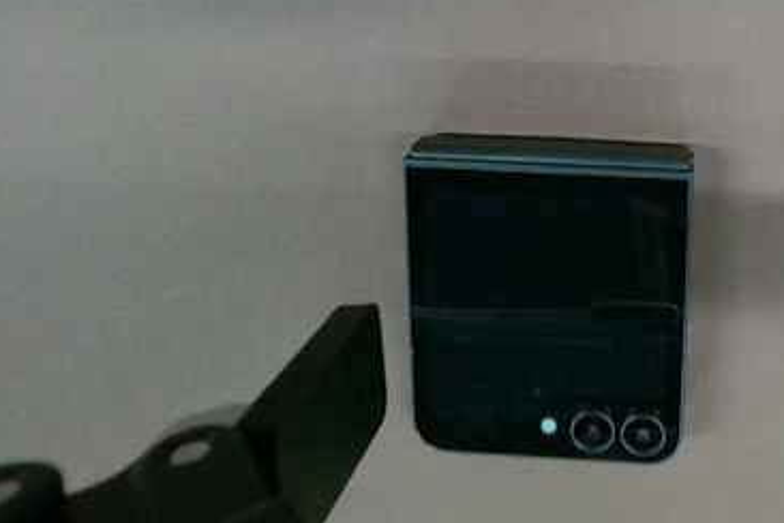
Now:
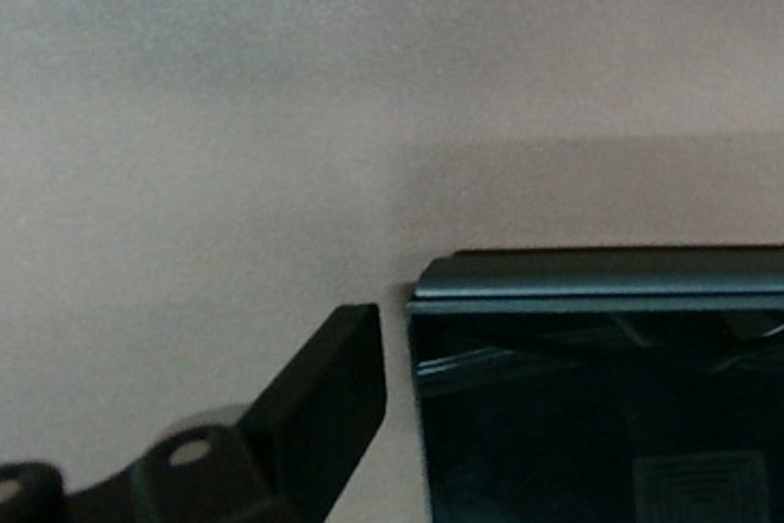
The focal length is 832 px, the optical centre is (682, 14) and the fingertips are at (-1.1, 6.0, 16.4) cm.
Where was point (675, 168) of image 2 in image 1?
[592, 85]
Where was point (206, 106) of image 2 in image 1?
[267, 23]
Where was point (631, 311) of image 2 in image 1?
[551, 174]
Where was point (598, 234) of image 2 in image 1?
[536, 127]
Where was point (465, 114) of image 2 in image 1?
[450, 39]
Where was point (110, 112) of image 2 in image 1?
[200, 23]
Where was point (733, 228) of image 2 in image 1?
[628, 128]
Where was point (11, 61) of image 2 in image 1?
out of view
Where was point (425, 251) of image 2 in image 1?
[415, 132]
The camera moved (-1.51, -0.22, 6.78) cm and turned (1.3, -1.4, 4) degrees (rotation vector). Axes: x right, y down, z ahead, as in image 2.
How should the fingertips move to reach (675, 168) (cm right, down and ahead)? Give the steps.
In image 1: (592, 85)
Lens distortion: small
Corrected for the turn = (592, 85) rotated by (-1.3, 1.4, -4) degrees = (618, 109)
Shift in y = 109 - 168 = -59 px
Pixels from centre = 109 - 14 = 95 px
Depth = (focal length · move down - pixels from centre · move ahead) / shift = (832 · (-0.22) - 95 · 6.78) / (-59) = (-183.04 - 644.1) / (-59) = -827.14 / (-59) = 14.0 cm
Right of the camera = (x - centre x) · depth / focal length = (675 - 682) · 14.0 / 832 = -0.1 cm
Down from the camera = (y - centre y) · depth / focal length = (168 - 14) · 14.0 / 832 = 2.6 cm
From the fingertips = (right, down, depth) - fingertips = (-0.1, 2.6, 14.0) - (-1.1, 6.0, 16.4) = (1.0, -3.4, -2.4) cm
Between the fingers? no
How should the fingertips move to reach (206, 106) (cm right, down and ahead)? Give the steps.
In image 1: (267, 23)
Lens distortion: small
Corrected for the turn = (267, 23) rotated by (-1.3, 1.4, -4) degrees = (294, 70)
Shift in x = 294 - 206 = 88 px
Pixels from centre = 294 - 682 = -388 px
Depth = (focal length · move right - pixels from centre · move ahead) / shift = (832 · (-1.51) - (-388) · 6.78) / 88 = (-1256.32 - (-2630.64)) / 88 = 1374.32 / 88 = 15.6 cm
Right of the camera = (x - centre x) · depth / focal length = (206 - 682) · 15.6 / 832 = -8.9 cm
Down from the camera = (y - centre y) · depth / focal length = (106 - 14) · 15.6 / 832 = 1.7 cm
From the fingertips = (right, down, depth) - fingertips = (-8.9, 1.7, 15.6) - (-1.1, 6.0, 16.4) = (-7.8, -4.3, -0.8) cm
Between the fingers? no
